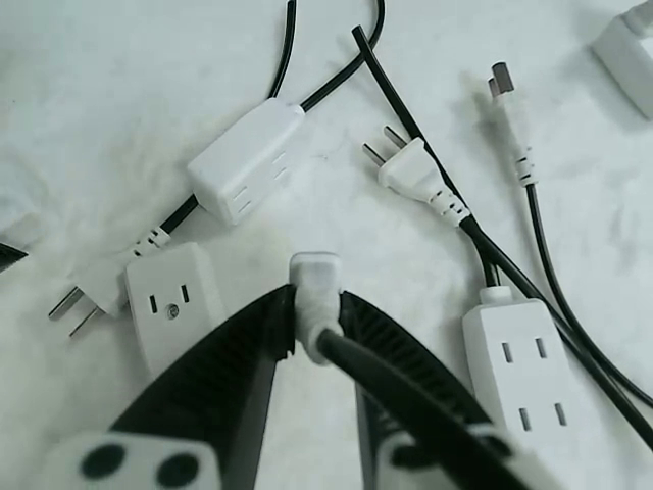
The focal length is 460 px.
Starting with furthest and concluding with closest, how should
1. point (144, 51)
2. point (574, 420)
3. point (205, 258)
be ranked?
point (144, 51), point (205, 258), point (574, 420)

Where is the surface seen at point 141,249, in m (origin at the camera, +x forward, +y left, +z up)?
(0.186, 0.072, -0.005)

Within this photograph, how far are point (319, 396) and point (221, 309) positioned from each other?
5.0cm

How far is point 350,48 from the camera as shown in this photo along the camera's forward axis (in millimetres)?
222

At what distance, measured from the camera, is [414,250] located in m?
0.19

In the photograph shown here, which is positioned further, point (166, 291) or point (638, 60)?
point (638, 60)

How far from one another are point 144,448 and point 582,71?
0.23 metres

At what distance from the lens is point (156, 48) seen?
0.742ft

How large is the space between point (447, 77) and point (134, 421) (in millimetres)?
196

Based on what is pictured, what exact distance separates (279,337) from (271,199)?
9.6cm

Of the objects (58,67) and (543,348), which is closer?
(543,348)

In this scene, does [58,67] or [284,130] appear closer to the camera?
[284,130]

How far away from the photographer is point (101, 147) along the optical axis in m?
0.21

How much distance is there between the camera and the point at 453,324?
183mm

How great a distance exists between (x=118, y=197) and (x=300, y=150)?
84 millimetres

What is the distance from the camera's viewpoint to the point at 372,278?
0.19 metres

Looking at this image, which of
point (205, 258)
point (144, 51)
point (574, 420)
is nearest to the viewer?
point (574, 420)

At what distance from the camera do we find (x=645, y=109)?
0.21m

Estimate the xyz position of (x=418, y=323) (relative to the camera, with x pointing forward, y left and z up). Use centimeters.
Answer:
(18.3, -3.9, -3.4)

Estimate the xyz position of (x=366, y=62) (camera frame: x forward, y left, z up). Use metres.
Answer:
(0.214, -0.021, 0.080)

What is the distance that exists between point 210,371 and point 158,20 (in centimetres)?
19.9

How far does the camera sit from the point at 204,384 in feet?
0.30

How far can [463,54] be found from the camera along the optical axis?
0.22 m
